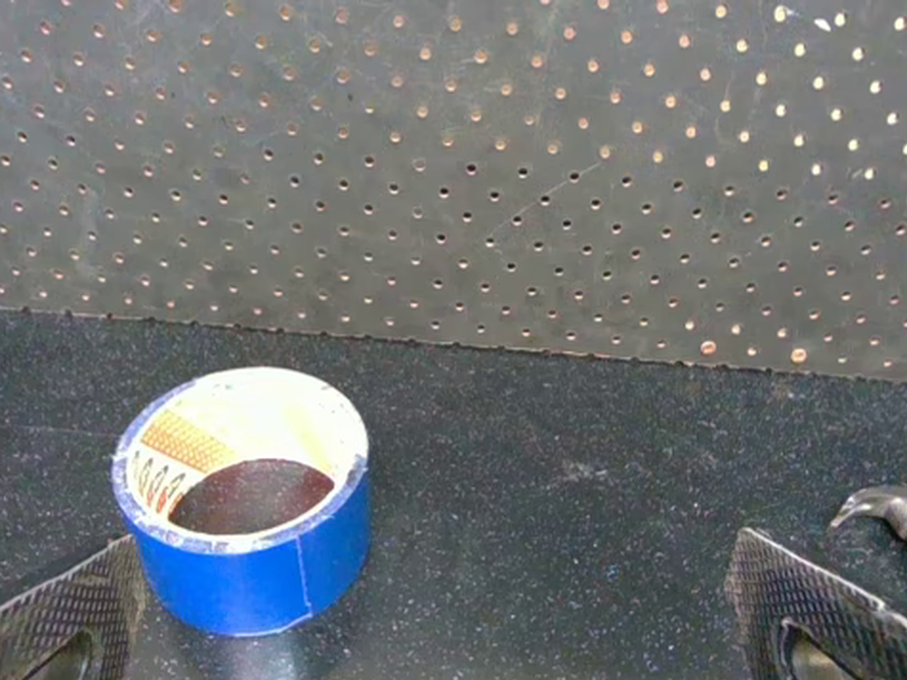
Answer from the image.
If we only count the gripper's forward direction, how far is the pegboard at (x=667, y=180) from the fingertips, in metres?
around 0.241 metres
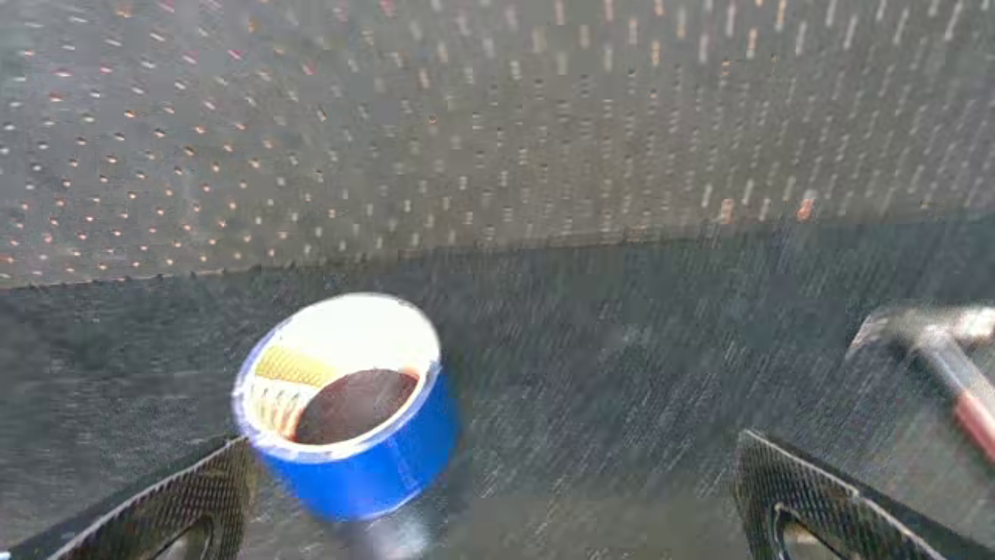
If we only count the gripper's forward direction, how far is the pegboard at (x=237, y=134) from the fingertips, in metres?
around 0.254 metres
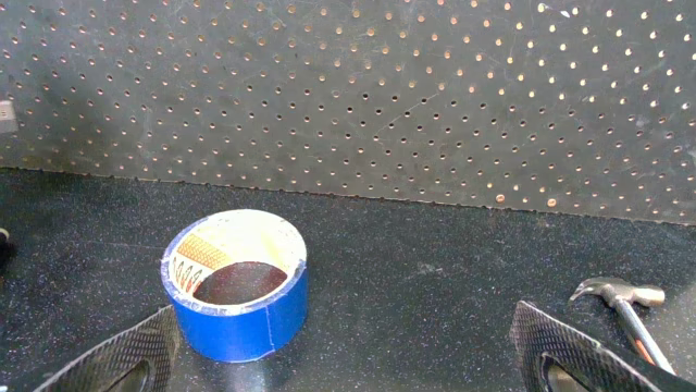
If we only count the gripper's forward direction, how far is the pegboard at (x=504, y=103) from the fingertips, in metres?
around 0.240 metres
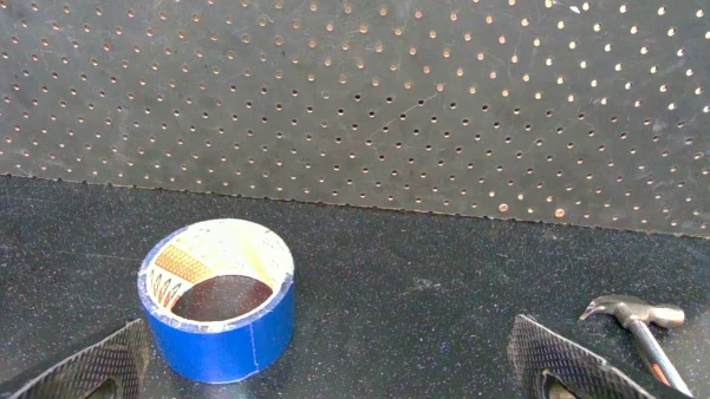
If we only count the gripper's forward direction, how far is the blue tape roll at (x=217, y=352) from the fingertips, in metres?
around 0.059 metres
